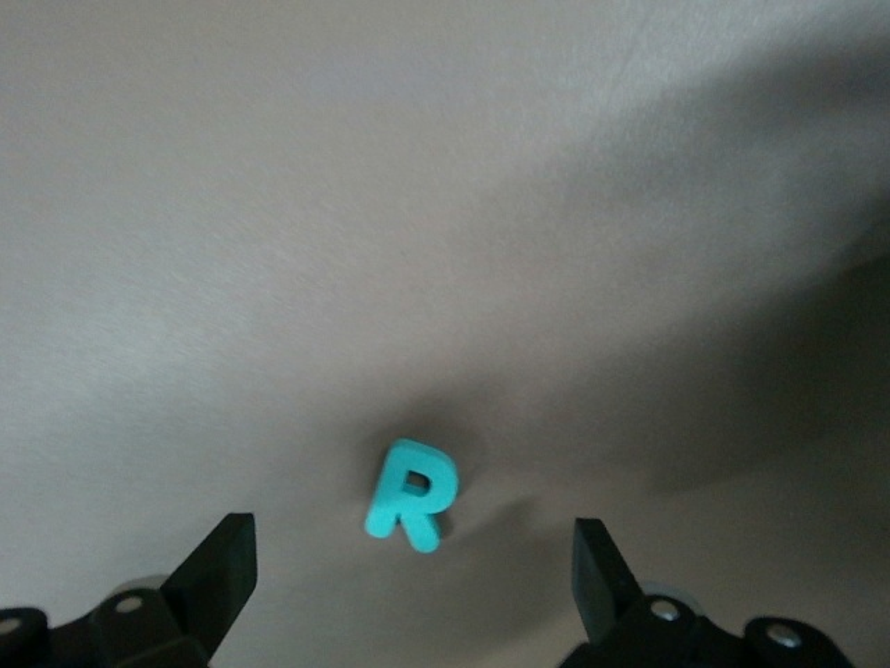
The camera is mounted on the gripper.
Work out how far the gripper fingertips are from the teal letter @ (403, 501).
17 mm
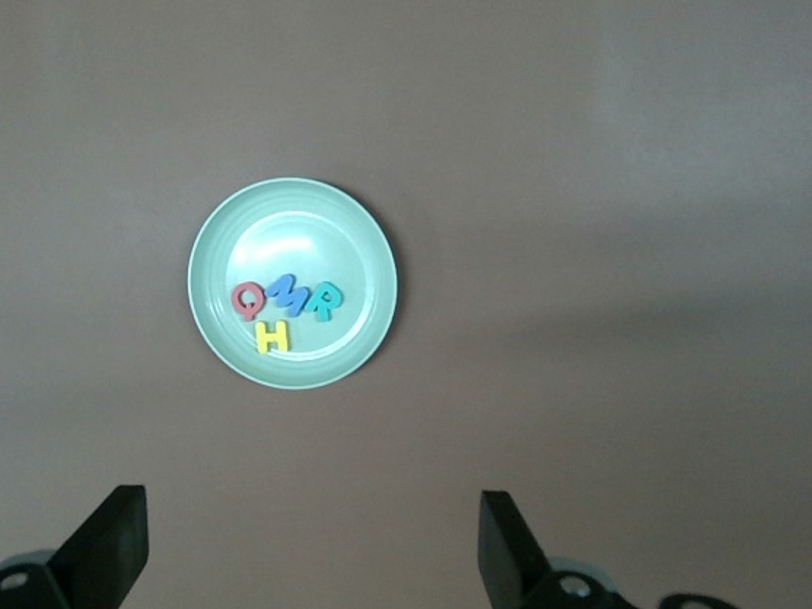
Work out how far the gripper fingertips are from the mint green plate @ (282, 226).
406 mm
